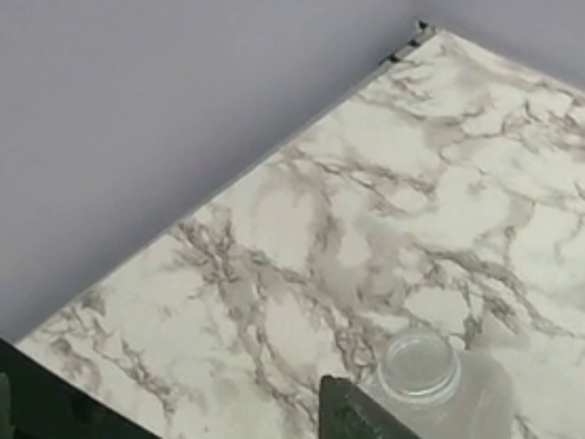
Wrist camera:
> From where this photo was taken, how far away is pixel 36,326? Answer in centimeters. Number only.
84.9
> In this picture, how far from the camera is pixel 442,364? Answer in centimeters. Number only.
42.0
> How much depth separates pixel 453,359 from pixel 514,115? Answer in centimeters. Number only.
40.7
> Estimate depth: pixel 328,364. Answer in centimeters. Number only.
69.7
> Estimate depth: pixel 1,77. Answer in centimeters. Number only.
69.6
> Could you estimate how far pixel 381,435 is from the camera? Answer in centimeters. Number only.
10.9
